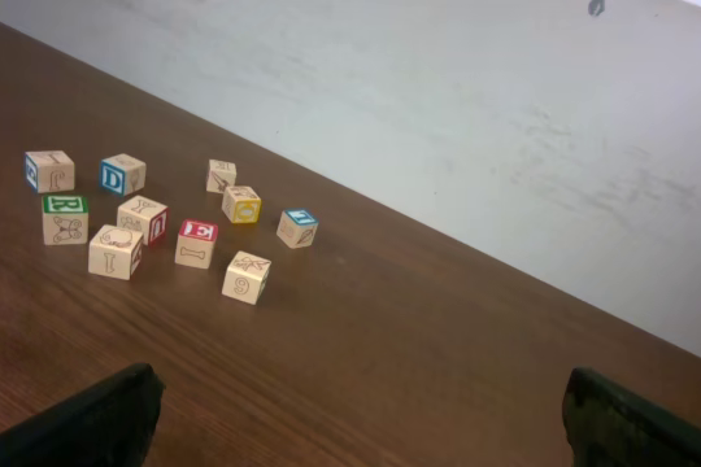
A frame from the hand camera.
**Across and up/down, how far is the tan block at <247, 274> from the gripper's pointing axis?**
9.5 centimetres to the left, 10.6 centimetres down

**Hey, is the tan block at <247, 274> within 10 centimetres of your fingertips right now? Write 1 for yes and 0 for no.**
0

